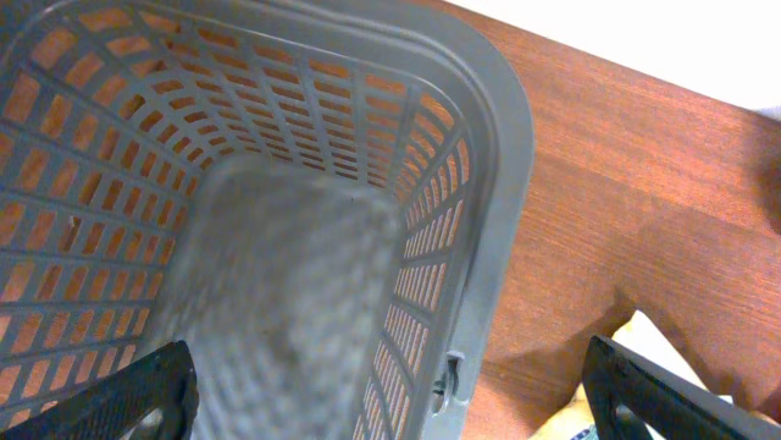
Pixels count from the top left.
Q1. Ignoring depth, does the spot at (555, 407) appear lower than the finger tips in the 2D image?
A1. Yes.

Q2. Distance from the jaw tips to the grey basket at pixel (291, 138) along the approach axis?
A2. 287 mm.

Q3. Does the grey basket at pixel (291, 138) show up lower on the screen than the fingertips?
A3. No.

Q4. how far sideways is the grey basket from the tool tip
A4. Left by 92 mm.

